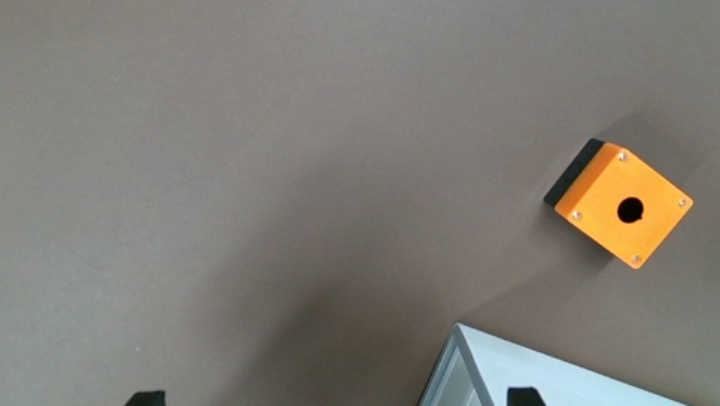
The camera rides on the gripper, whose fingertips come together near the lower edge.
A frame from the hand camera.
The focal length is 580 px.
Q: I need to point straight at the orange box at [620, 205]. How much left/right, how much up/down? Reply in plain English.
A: Move 21.4 cm right and 1.0 cm up.
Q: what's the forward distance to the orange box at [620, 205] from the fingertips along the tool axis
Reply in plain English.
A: 30.5 cm from the fingertips.
